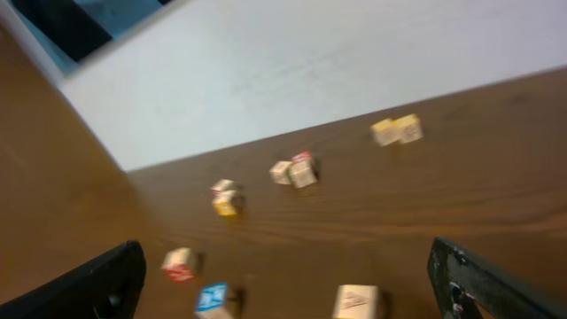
<question>what move, relative to the hand itself, reaches the blue cube seen at (213, 299)
(Unit: m) Reply in plain English.</question>
<answer>0.071 meters left, 0.189 meters down and 0.139 meters forward from the fingertips.</answer>
